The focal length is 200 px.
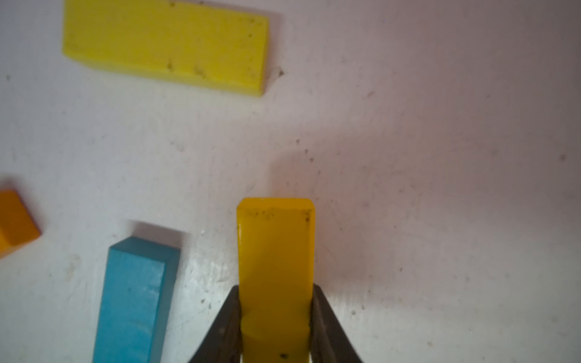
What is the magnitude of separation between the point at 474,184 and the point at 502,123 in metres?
0.032

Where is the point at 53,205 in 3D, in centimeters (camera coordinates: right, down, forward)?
(-12.0, 1.2, 10.5)

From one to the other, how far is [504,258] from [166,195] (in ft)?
0.611

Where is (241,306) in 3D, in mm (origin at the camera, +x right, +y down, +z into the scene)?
(-17, 46, 81)

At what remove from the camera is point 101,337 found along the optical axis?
4.02 inches

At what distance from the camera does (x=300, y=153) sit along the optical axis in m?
0.104

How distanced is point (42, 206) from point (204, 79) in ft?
0.349

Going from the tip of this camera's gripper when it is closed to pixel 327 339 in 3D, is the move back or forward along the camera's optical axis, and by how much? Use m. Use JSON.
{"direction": "back", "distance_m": 0.028}

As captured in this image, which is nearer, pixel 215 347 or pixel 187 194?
pixel 215 347

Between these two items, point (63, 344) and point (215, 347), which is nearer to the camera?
point (215, 347)

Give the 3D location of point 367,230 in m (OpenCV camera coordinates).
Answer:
(0.046, 0.025, 0.111)

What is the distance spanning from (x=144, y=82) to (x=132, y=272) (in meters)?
0.086

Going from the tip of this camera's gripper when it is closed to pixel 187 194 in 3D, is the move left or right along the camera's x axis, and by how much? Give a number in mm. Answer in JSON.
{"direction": "left", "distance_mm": 51}

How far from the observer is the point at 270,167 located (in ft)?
0.340

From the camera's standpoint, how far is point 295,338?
0.271ft

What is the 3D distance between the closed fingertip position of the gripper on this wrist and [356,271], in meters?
0.045

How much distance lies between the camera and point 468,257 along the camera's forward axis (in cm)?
11.2

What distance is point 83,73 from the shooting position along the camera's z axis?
9.9 centimetres

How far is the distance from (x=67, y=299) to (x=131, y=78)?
0.118m

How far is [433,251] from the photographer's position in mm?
112

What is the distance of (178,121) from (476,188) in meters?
0.159

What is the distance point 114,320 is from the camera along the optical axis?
10.1 cm

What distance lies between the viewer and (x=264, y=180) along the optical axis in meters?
0.104

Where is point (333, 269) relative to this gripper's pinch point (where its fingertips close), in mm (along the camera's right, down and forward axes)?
(28, -4, 19)
